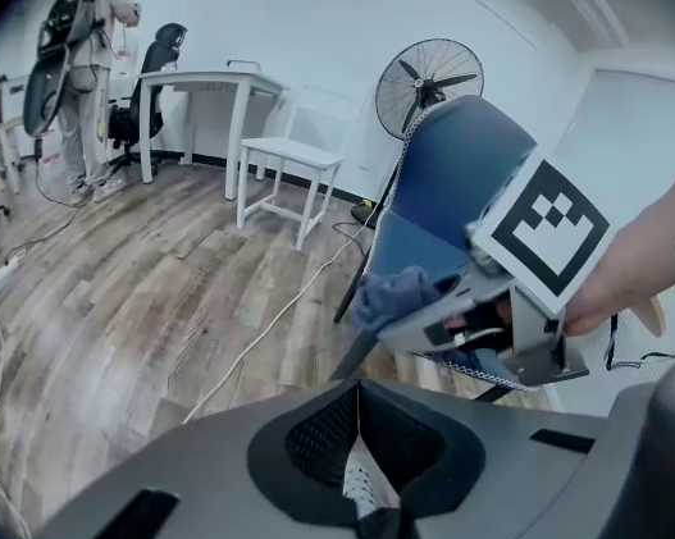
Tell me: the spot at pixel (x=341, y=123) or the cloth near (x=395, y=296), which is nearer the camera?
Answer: the cloth near (x=395, y=296)
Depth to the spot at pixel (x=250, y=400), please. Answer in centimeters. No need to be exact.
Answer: 42 centimeters
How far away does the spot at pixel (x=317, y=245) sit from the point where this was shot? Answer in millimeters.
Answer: 1032 millimeters
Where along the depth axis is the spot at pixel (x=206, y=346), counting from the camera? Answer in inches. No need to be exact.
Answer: 19 inches
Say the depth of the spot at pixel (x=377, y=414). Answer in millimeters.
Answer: 76 millimeters
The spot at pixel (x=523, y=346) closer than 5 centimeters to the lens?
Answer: nope
